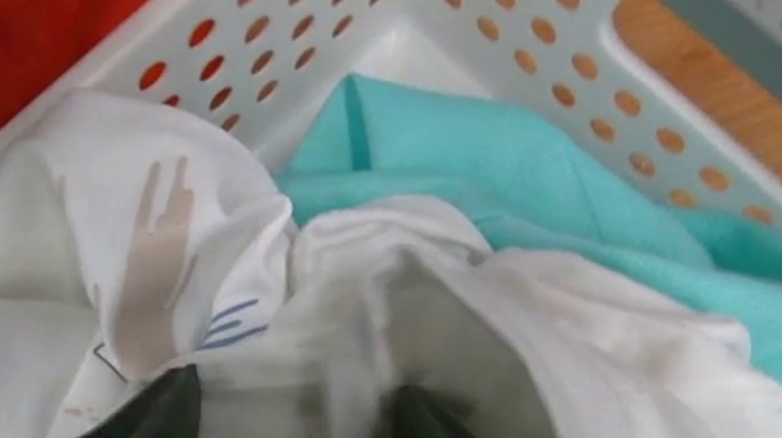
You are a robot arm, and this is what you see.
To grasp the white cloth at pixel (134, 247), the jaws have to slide left.
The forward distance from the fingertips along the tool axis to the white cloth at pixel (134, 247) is 1.2 cm.
